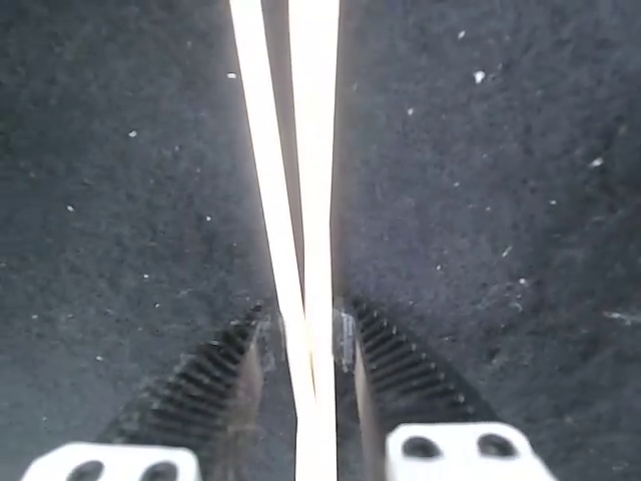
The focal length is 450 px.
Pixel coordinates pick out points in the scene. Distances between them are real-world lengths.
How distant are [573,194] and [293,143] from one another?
0.067m

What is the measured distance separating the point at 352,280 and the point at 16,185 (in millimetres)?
90

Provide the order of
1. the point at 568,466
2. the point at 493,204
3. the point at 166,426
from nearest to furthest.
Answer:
the point at 166,426, the point at 493,204, the point at 568,466

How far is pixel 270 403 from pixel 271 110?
9.1 cm

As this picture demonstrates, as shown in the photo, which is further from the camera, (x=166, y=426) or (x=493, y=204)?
(x=493, y=204)

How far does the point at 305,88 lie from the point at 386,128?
0.066 feet

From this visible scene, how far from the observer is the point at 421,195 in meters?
0.110

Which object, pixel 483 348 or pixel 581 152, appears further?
pixel 483 348

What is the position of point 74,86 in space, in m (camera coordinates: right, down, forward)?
(-0.055, -0.034, 0.104)

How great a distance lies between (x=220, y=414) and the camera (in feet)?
0.287

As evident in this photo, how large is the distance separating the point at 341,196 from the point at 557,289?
0.062 metres

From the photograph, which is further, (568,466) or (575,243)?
(568,466)

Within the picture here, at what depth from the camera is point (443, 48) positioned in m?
0.095

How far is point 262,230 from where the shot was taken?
118 mm

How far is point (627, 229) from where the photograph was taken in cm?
11.0

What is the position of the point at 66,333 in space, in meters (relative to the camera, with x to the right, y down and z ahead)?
(-0.076, 0.030, 0.140)

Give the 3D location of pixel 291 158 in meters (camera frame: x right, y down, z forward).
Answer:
(-0.006, -0.018, 0.108)

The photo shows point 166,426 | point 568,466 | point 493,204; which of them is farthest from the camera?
point 568,466

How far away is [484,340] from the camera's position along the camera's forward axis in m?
0.129

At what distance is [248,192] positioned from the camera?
11.3 cm

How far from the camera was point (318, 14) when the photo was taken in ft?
0.307

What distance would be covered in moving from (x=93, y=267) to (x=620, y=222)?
0.137 m

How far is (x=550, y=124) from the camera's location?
0.100 meters
